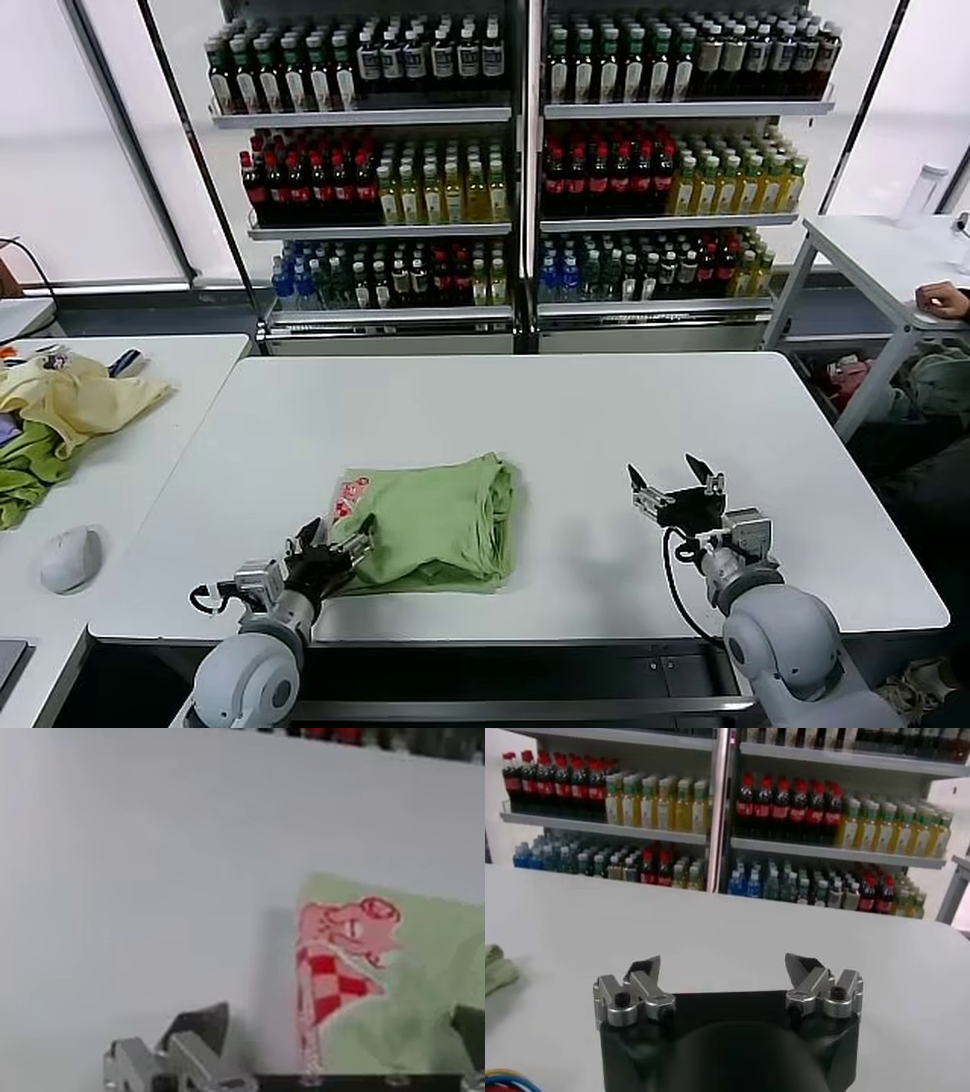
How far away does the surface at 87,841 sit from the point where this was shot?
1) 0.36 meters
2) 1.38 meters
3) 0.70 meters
1)
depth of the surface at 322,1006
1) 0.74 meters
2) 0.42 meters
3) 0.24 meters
3)
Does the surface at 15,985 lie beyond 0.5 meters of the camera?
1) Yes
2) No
2)
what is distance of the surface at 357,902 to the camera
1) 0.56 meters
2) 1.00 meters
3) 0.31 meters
3)
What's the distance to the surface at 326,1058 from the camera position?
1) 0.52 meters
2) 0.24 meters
2)
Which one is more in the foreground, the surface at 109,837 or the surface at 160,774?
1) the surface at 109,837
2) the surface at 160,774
1)
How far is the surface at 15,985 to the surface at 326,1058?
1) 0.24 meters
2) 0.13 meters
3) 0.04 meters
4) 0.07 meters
2)
